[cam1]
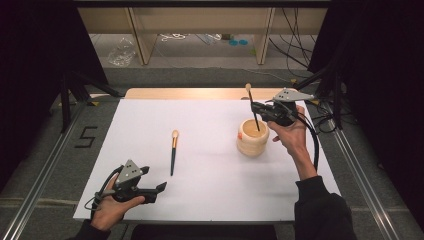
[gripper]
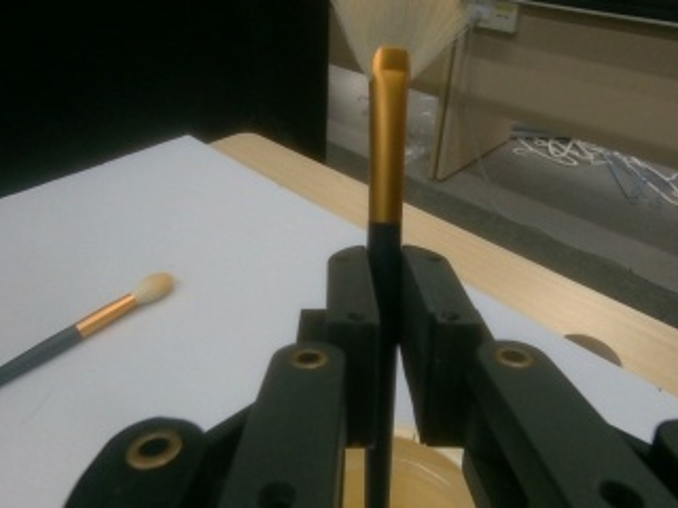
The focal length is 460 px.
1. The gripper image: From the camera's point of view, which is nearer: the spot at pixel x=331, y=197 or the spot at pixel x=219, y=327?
I'd say the spot at pixel x=219, y=327.
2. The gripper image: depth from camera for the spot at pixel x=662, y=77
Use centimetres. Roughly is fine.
128 cm, roughly.
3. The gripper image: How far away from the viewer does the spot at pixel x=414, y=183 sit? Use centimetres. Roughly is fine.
I'd say 195 cm.
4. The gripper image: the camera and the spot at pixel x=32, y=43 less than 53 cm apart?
no
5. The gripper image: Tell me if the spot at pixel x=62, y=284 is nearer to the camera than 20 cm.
no
